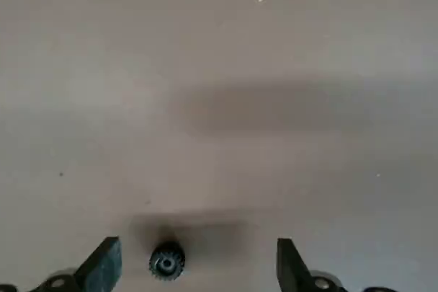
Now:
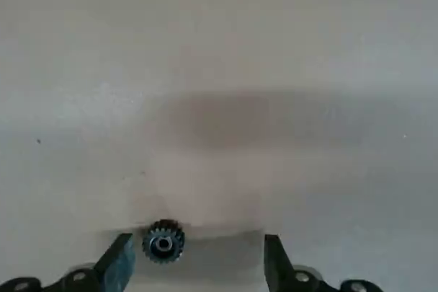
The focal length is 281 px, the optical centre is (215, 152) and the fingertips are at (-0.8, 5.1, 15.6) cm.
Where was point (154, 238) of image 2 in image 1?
[159, 259]
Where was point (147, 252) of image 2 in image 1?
[153, 271]
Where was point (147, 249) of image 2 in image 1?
[153, 268]
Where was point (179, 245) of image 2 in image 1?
[180, 265]
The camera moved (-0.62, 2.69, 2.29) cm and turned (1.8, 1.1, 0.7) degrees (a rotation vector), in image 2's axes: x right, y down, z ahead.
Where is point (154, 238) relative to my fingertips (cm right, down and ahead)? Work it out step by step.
Same point in image 1: (159, 259)
Lens distortion: small
Without the rotation = (159, 259) rotated by (-1.8, -1.1, -0.7) degrees = (154, 270)
Shift in y = 270 - 238 = 32 px
Pixels from centre = 270 - 152 = 118 px
Depth = (focal length × move down - pixels from centre × move ahead) / shift = (281 × 2.69 - 118 × 2.29) / 32 = (755.89 - 270.22) / 32 = 485.67 / 32 = 15.2 cm
Right of the camera = (x - centre x) × depth / focal length = (154 - 215) × 15.2 / 281 = -3.3 cm
Down from the camera = (y - centre y) × depth / focal length = (238 - 152) × 15.2 / 281 = 4.7 cm
Offset = (right, down, depth) - fingertips = (-3.3, 4.7, 15.2) - (-0.8, 5.1, 15.6) = (-2.5, -0.4, -0.4) cm
If I closed now, would that point be between the fingertips? maybe
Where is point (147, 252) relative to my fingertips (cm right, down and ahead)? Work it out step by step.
Same point in image 1: (153, 271)
Lens distortion: small
Without the rotation = (153, 271) rotated by (-1.8, -1.1, -0.7) degrees = (148, 283)
Shift in y = 283 - 252 = 31 px
Pixels from centre = 283 - 152 = 131 px
Depth = (focal length × move down - pixels from centre × move ahead) / shift = (281 × 2.69 - 131 × 2.29) / 31 = (755.89 - 299.99) / 31 = 455.9 / 31 = 14.7 cm
Right of the camera = (x - centre x) × depth / focal length = (147 - 215) × 14.7 / 281 = -3.6 cm
Down from the camera = (y - centre y) × depth / focal length = (252 - 152) × 14.7 / 281 = 5.2 cm
Offset = (right, down, depth) - fingertips = (-3.6, 5.2, 14.7) - (-0.8, 5.1, 15.6) = (-2.8, 0.1, -0.9) cm
If I closed now, would that point be between the fingertips? maybe
